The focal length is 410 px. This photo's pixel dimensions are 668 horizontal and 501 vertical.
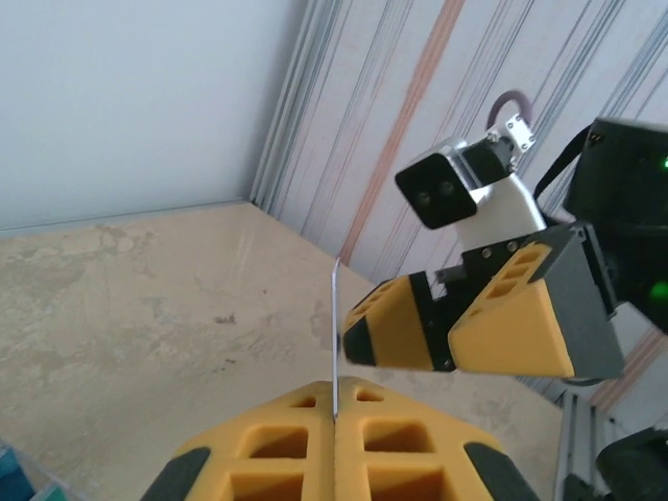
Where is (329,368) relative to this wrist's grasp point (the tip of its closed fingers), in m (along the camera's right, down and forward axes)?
(-0.001, 0.123, 0.434)

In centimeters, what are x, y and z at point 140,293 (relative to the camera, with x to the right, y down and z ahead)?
(-24.6, 6.0, 52.5)

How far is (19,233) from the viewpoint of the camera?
54.3cm

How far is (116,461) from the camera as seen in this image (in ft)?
1.10

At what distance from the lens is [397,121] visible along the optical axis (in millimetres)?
769

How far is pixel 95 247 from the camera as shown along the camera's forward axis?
1.876ft

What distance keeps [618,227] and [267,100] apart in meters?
0.81

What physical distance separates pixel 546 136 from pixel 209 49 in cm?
59.2

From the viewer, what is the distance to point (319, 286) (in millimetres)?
700

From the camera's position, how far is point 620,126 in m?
0.22

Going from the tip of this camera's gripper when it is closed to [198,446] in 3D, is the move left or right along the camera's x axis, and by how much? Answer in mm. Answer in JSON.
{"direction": "left", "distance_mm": 22}

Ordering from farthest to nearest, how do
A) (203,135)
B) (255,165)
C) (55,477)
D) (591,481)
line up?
(255,165)
(203,135)
(591,481)
(55,477)

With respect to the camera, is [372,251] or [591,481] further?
[372,251]

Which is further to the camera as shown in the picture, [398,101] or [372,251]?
[372,251]

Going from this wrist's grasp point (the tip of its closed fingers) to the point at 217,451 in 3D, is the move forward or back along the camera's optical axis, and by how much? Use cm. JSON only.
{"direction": "back", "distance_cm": 3.2}

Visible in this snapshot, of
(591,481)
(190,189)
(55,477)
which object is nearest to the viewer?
(55,477)

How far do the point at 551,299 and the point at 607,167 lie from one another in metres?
0.13

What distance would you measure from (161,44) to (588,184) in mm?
655

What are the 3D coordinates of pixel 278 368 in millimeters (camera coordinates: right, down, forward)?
(-63, 147, 495)

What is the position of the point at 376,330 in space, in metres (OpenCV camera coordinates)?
(0.025, 0.045, 0.221)

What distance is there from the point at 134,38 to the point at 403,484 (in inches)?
28.32

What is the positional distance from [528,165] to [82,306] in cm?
67.6

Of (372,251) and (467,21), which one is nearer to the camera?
(467,21)

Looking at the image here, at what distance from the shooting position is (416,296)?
0.24 meters

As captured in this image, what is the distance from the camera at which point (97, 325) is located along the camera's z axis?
1.494 feet

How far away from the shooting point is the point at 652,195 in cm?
21.3

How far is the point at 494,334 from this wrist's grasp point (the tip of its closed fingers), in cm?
7.5
